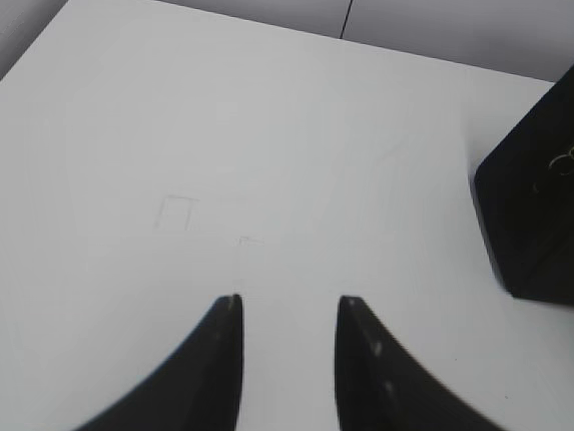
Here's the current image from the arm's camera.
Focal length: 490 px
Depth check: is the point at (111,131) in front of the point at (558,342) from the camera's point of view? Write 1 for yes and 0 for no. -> 0
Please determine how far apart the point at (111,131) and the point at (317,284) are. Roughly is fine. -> 26 cm
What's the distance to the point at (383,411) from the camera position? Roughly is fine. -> 8 cm
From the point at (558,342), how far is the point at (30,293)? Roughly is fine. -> 41 cm
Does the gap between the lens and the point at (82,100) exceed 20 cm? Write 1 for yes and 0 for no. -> 1
